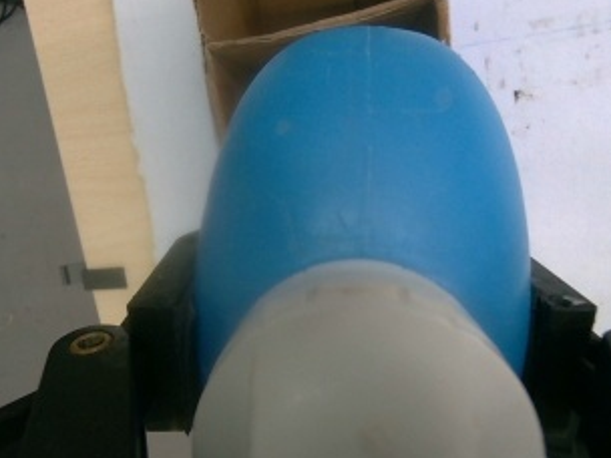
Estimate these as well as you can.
What's the depth of point (113,240) in this frame?
A. 0.222 m B. 0.406 m
B.
How far is point (581,55) from me, looking through this camera?
A. 0.314 m B. 0.161 m
A.
Let me know the depth of point (85,199).
A. 0.401 m B. 0.860 m
A.
Depth-wise, how much farther is point (63,65) than point (443,11)?
A. 0.210 m B. 0.298 m
A.
How far is it from point (443,11) over to point (63,65)?
A. 0.688 m B. 0.344 m
B.
Which is at less depth: point (147,45) or point (370,157)?
A. point (370,157) B. point (147,45)
A.
